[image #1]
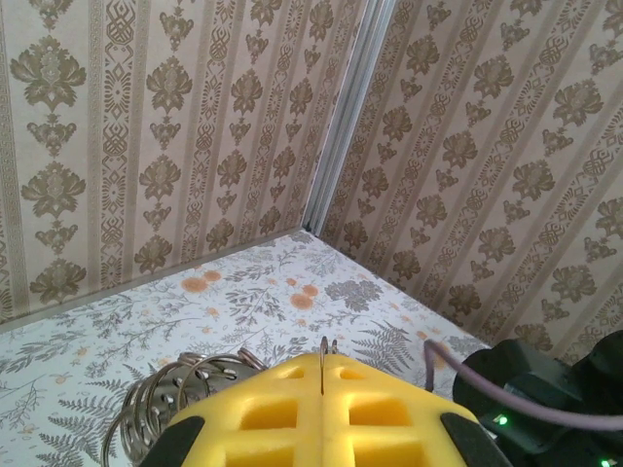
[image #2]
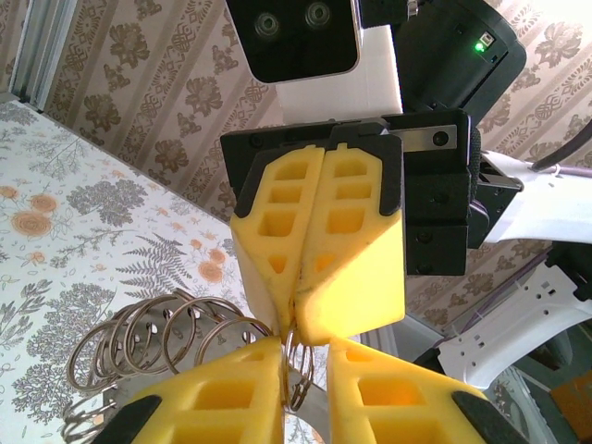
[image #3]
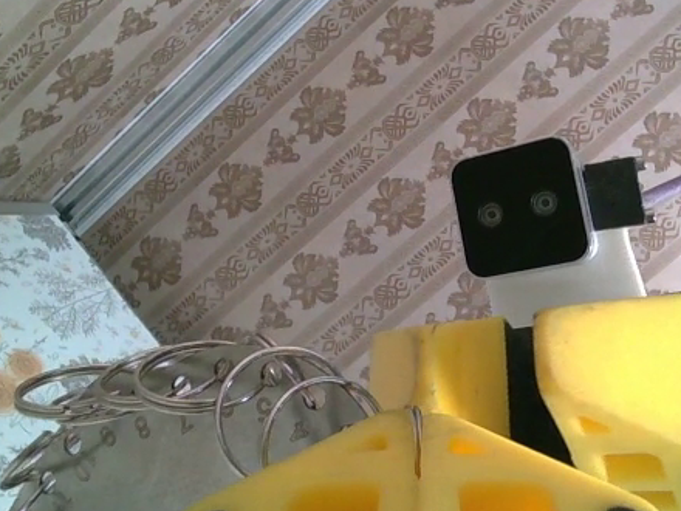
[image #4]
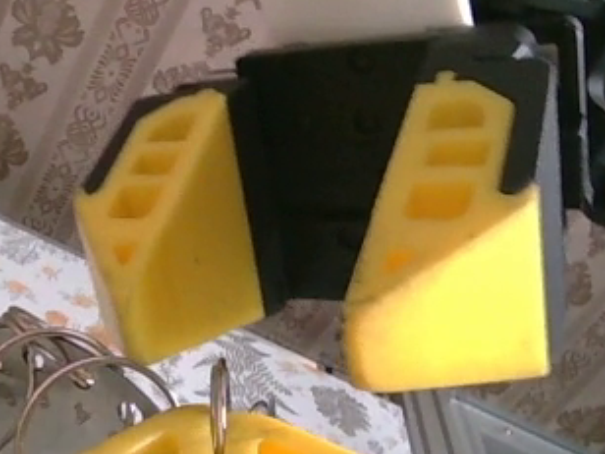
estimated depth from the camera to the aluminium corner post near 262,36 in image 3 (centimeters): 69.3
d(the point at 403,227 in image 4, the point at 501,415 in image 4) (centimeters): 78.5
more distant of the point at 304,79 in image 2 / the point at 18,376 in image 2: point at 18,376 in image 2
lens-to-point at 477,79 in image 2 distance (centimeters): 19.3
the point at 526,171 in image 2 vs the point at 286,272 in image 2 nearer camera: point at 286,272 in image 2
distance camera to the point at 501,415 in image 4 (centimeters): 86.4
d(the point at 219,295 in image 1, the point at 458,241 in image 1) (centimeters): 47.9
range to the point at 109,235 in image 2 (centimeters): 49.4
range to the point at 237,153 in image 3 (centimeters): 73.2
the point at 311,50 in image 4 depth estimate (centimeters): 18.3
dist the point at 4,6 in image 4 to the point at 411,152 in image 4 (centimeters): 60.2
